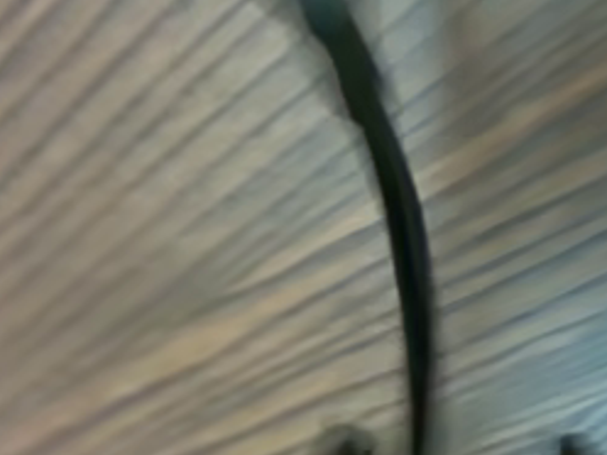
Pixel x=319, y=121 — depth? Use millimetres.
About 190mm.
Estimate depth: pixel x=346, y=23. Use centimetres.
About 18.0cm.
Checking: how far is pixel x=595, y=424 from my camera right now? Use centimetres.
About 19.1cm.
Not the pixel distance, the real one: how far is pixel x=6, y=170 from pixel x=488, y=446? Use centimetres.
About 14.2cm.
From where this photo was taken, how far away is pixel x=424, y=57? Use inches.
About 6.9in.
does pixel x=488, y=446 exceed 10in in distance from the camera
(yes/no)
No.
